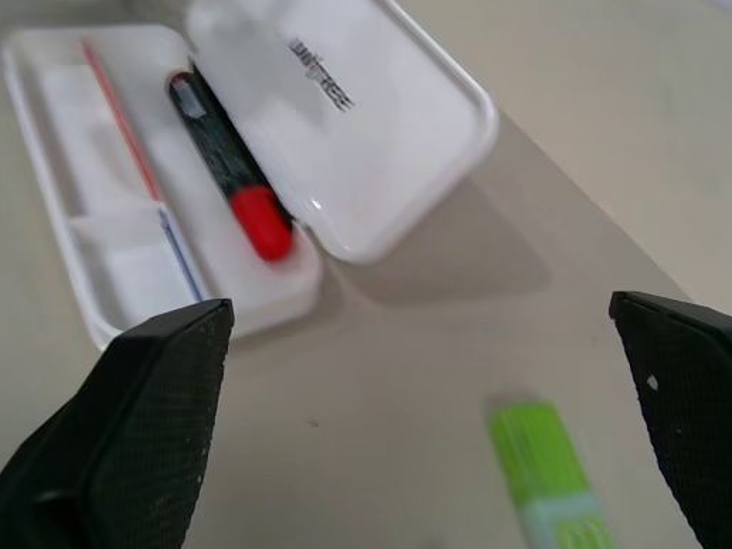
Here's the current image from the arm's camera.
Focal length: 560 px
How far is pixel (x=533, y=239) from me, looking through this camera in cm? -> 29.2 centimeters
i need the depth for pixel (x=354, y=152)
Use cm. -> 24.6 centimeters
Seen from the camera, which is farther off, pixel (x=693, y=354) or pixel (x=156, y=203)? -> pixel (x=156, y=203)
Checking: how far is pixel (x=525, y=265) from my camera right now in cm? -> 27.7 centimeters
